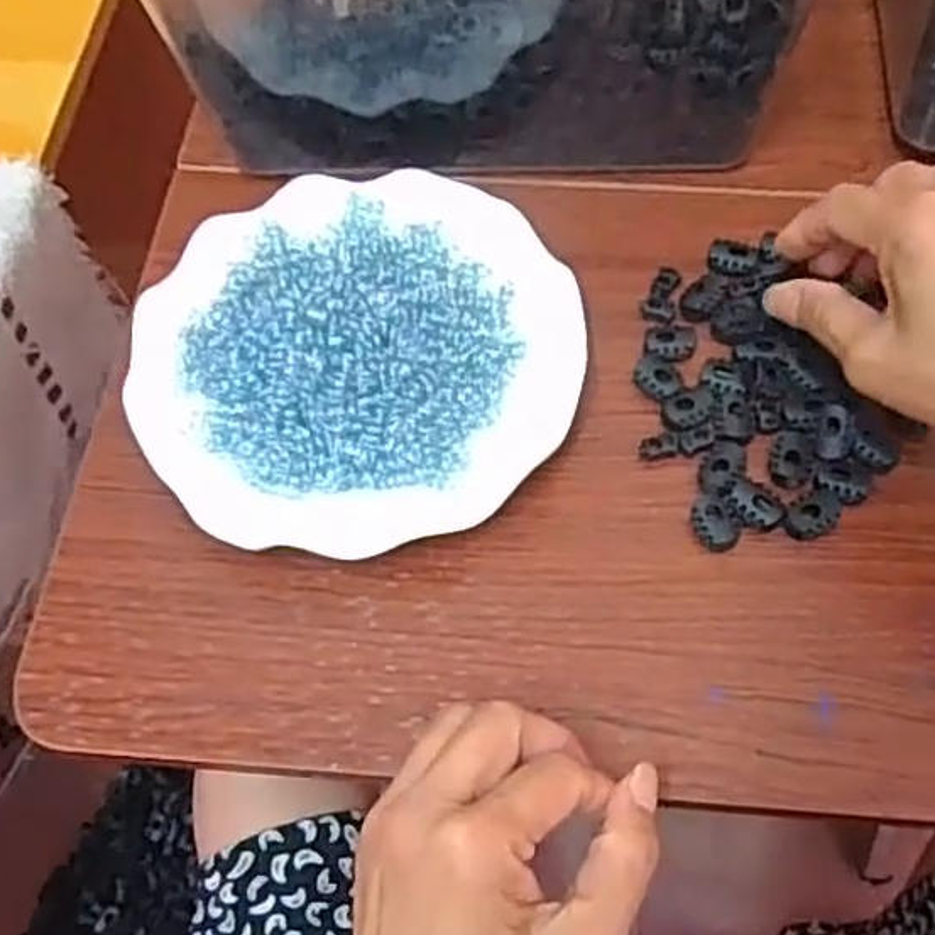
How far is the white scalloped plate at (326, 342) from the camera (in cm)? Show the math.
Edges: (125, 365), (588, 365)
True size ~ 19.4 cm
Size in the image = 588 - 125 = 463 px
Focal length ~ 1020 px
Depth = focal length * true size / size in the image = 1020 * 19.4 / 463 = 42.7 cm
